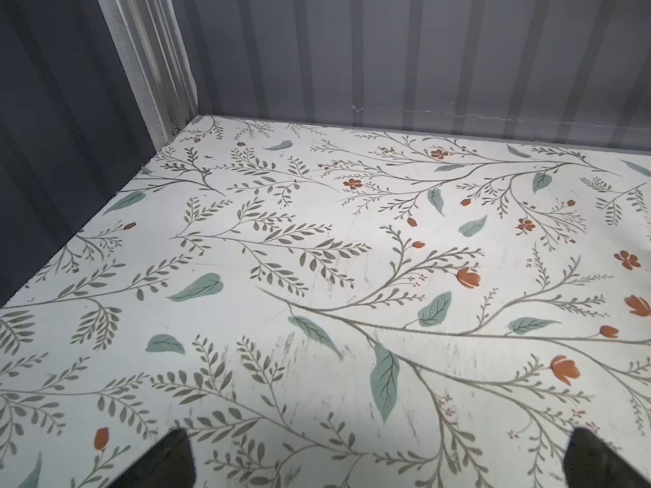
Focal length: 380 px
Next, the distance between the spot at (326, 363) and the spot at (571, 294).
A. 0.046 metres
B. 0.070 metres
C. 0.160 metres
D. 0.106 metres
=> C
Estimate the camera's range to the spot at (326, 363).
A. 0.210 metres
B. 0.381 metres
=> A
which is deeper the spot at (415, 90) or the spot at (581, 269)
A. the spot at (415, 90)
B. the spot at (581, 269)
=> A
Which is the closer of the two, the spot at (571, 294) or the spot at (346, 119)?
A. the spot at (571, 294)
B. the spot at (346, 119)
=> A
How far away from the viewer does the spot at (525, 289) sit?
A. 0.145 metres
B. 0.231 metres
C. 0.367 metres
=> B
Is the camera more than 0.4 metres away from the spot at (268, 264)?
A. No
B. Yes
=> A
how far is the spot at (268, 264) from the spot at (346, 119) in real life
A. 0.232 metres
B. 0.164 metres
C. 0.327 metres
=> A
